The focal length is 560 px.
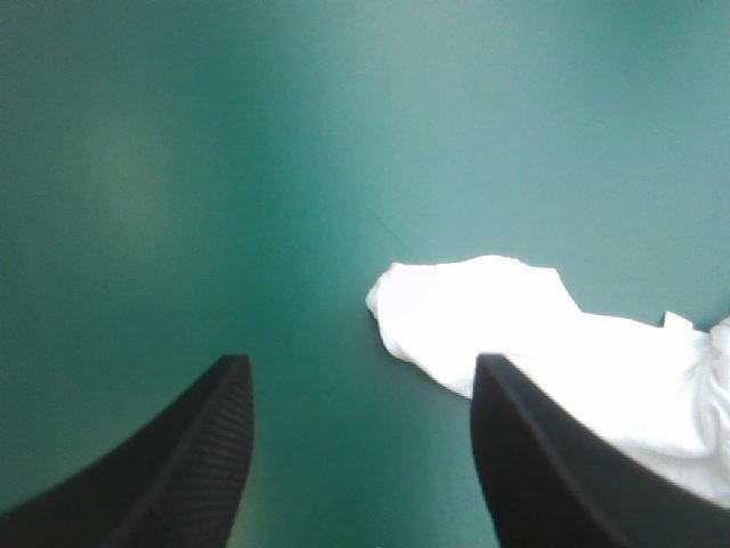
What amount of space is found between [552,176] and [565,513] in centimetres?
29.5

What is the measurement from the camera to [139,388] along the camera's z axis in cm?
32.9

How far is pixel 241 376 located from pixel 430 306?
0.729 feet

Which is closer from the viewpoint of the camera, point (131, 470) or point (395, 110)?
point (131, 470)

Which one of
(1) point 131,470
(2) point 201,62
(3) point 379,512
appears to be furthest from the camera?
(2) point 201,62

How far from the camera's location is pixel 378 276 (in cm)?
33.4

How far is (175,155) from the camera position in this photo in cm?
36.5

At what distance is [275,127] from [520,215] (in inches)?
6.45

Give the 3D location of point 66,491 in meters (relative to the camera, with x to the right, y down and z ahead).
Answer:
(-0.036, 0.030, 0.070)

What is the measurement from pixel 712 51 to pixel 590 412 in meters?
0.236

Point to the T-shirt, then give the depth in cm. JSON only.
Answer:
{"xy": [546, 344], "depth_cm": 31.3}

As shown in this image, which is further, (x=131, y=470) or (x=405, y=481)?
(x=405, y=481)

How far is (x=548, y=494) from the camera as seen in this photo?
0.078 metres

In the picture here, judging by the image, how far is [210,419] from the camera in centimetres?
9.1

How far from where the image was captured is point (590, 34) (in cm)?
36.3

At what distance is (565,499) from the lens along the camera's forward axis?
0.234ft

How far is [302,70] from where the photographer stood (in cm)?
37.4

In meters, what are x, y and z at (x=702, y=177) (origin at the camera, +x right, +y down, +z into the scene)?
(0.200, -0.040, 0.334)
